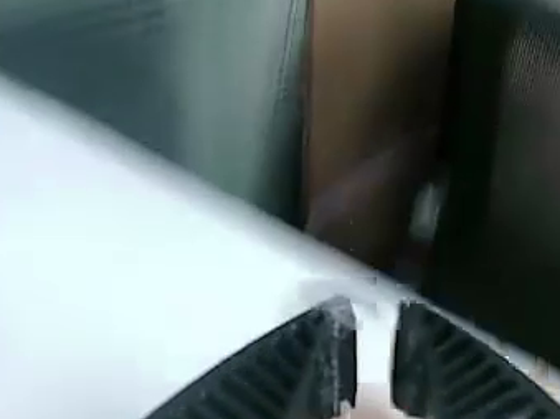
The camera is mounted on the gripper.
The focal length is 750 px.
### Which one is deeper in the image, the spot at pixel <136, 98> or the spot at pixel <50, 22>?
The spot at pixel <136, 98>

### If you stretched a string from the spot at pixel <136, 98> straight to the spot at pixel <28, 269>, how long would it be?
About 54.5cm

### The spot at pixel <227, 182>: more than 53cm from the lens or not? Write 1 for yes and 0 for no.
1

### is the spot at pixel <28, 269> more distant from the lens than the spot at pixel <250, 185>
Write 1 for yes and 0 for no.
0

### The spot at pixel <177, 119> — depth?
About 106.7cm

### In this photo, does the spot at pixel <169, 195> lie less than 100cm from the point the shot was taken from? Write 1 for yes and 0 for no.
1

